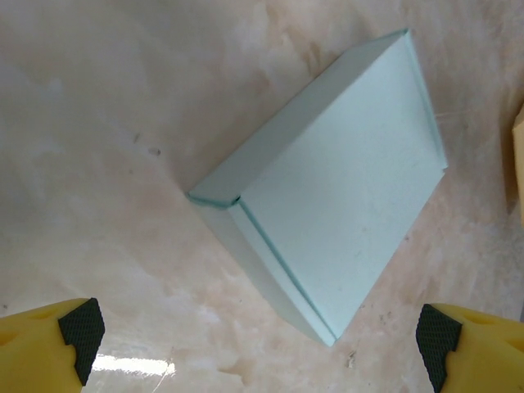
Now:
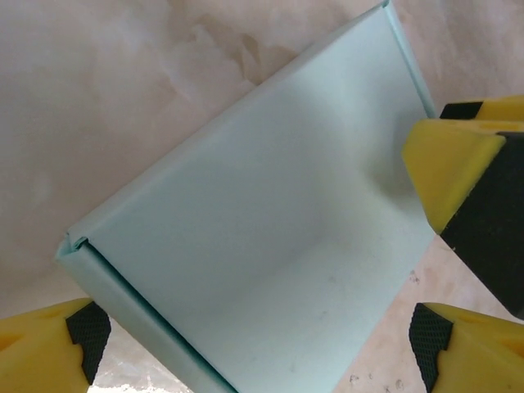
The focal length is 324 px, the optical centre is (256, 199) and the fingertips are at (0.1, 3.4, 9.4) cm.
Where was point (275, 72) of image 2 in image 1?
[326, 69]
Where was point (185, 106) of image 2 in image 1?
[273, 94]
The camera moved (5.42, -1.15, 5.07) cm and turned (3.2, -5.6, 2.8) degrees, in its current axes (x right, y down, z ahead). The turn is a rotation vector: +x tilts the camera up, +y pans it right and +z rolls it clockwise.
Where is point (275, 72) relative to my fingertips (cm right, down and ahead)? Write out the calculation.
Same point in image 1: (326, 69)
Lens distortion: small
Without the rotation = (326, 69) rotated by (-3.2, 5.6, -2.8) degrees = (352, 83)
Disparity in x = 352 - 275 = 77 px
Pixels from centre = 352 - 256 = 96 px
Depth = (focal length · move right - pixels from centre · move ahead) / disparity = (324 · 5.42 - 96 · 5.07) / 77 = (1756.08 - 486.72) / 77 = 1269.36 / 77 = 16.5 cm
Right of the camera = (x - centre x) · depth / focal length = (275 - 256) · 16.5 / 324 = 1.0 cm
Down from the camera = (y - centre y) · depth / focal length = (72 - 199) · 16.5 / 324 = -6.5 cm
From the fingertips = (right, down, depth) - fingertips = (1.0, -6.5, 16.5) - (0.1, 3.4, 9.4) = (0.9, -9.9, 7.1) cm
If I closed now, would that point be between the fingertips? no
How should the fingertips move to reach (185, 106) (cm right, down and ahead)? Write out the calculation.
Same point in image 1: (273, 94)
Lens distortion: small
Without the rotation = (273, 94) rotated by (-3.2, 5.6, -2.8) degrees = (300, 111)
Disparity in x = 300 - 185 = 115 px
Pixels from centre = 300 - 256 = 44 px
Depth = (focal length · move right - pixels from centre · move ahead) / disparity = (324 · 5.42 - 44 · 5.07) / 115 = (1756.08 - 223.08) / 115 = 1533 / 115 = 13.3 cm
Right of the camera = (x - centre x) · depth / focal length = (185 - 256) · 13.3 / 324 = -2.9 cm
Down from the camera = (y - centre y) · depth / focal length = (106 - 199) · 13.3 / 324 = -3.8 cm
From the fingertips = (right, down, depth) - fingertips = (-2.9, -3.8, 13.3) - (0.1, 3.4, 9.4) = (-3.0, -7.2, 3.9) cm
If I closed now, would that point be between the fingertips? no
